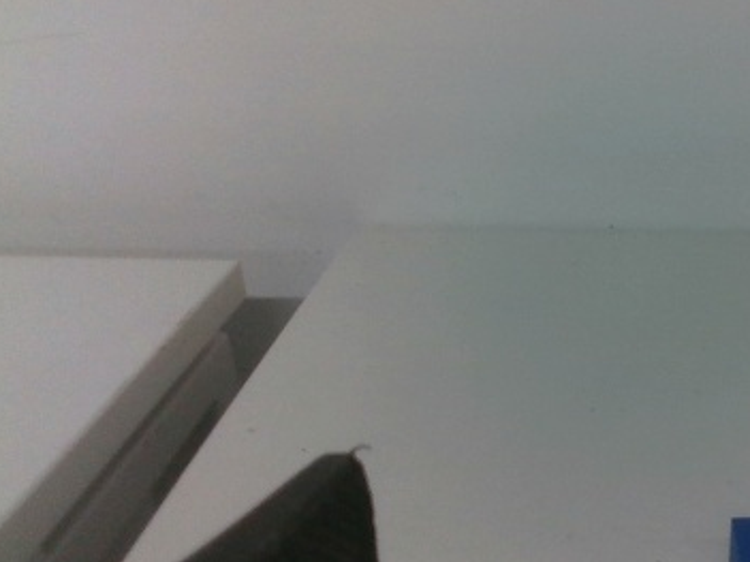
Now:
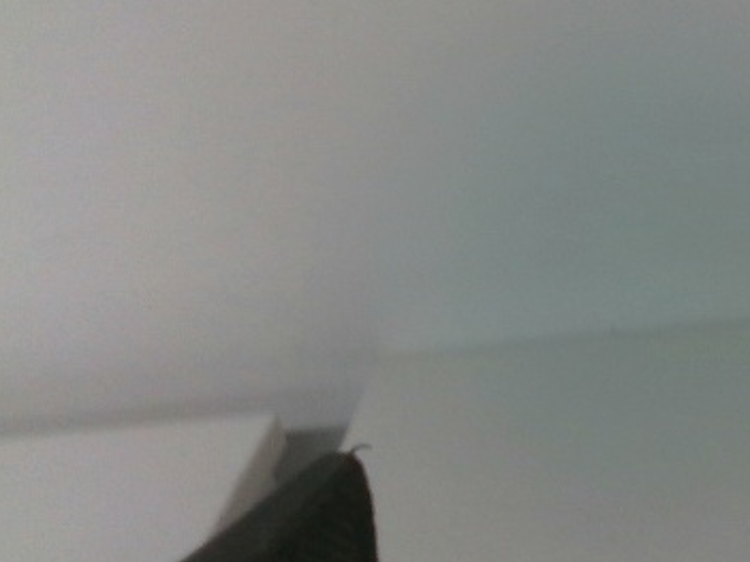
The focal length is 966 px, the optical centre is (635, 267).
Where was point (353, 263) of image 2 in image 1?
[341, 113]
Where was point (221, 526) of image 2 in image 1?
[155, 355]
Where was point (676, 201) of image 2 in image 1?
[699, 88]
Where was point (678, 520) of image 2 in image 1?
[664, 401]
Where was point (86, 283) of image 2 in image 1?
[49, 96]
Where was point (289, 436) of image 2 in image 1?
[246, 296]
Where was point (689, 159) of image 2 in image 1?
[719, 40]
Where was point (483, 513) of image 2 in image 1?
[449, 373]
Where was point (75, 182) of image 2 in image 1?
out of view
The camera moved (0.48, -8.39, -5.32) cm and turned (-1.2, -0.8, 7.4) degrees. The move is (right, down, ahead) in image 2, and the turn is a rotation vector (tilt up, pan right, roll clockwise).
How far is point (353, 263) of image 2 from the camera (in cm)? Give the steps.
Same point in image 1: (341, 113)
Lens distortion: small
With the camera's turn undone = (341, 113) rotated by (1.2, 0.8, -7.4) degrees = (336, 131)
Disparity in y = 131 − 263 = -132 px
Pixels from centre = 131 − 267 = -136 px
Depth = (focal length × move down − pixels from centre × move ahead) / disparity = (966 × (-8.39) − (-136) × (-5.32)) / (-132) = (-8104.74 − 723.52) / (-132) = -8828.26 / (-132) = 66.9 cm
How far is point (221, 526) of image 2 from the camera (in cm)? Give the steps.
Same point in image 1: (155, 355)
Lens distortion: small
With the camera's turn undone = (155, 355) rotated by (1.2, 0.8, -7.4) degrees = (187, 394)
Disparity in y = 394 − 526 = -132 px
Pixels from centre = 394 − 267 = 127 px
Depth = (focal length × move down − pixels from centre × move ahead) / disparity = (966 × (-8.39) − 127 × (-5.32)) / (-132) = (-8104.74 − (-675.64)) / (-132) = -7429.1 / (-132) = 56.3 cm
